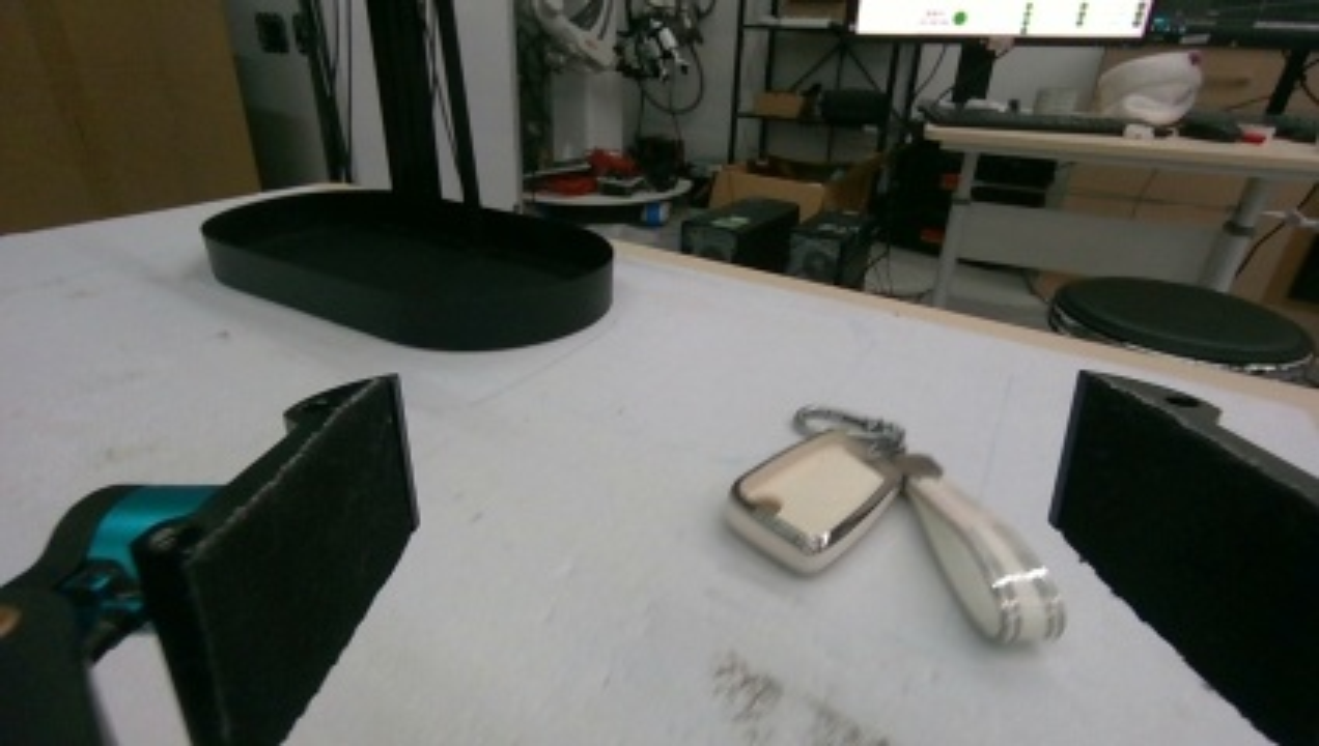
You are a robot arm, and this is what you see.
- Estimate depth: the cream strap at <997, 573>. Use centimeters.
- 18.9 cm
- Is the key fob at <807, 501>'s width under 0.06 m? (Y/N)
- Y
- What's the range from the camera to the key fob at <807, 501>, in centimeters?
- 22.7 cm
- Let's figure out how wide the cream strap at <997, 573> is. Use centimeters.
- 2.3 cm
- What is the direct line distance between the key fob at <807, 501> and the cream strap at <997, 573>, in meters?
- 0.060 m
